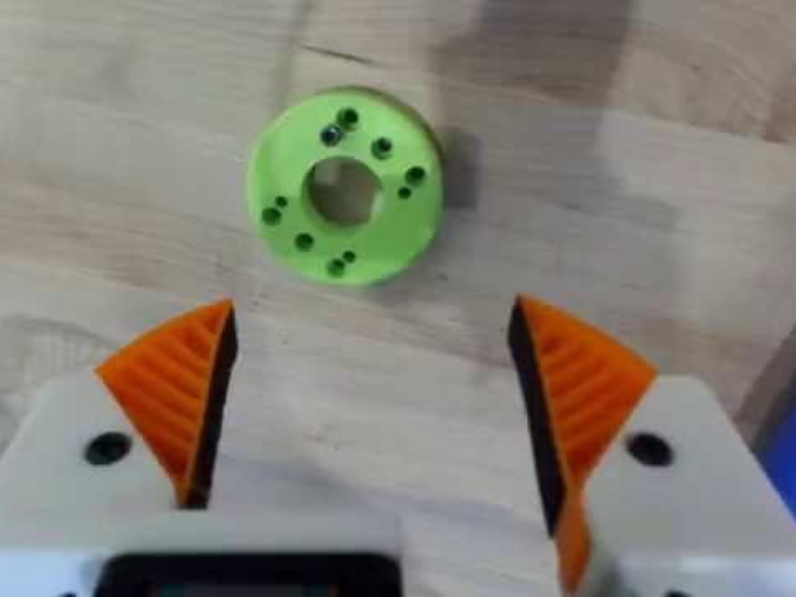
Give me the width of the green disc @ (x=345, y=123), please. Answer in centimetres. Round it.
9 cm
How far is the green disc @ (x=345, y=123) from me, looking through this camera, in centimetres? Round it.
26 cm
